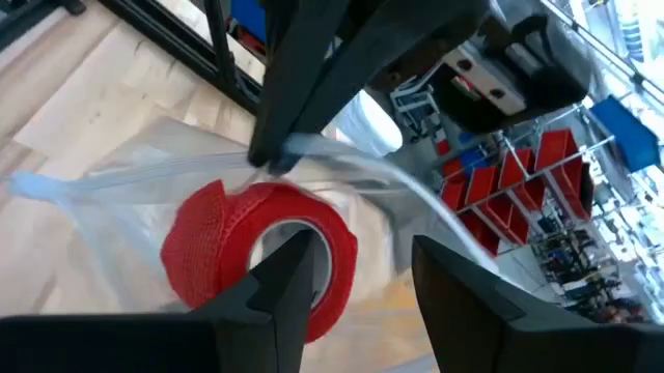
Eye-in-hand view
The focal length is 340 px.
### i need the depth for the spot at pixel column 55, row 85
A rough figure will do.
Approximately 14 inches.

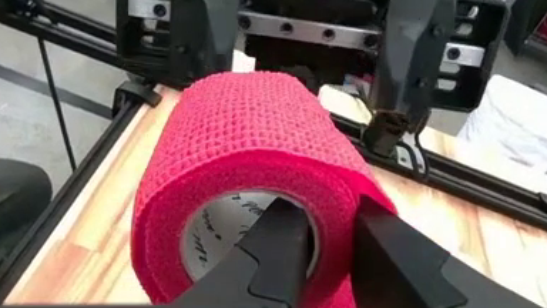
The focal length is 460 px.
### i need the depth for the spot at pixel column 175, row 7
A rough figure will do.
Approximately 8 inches.

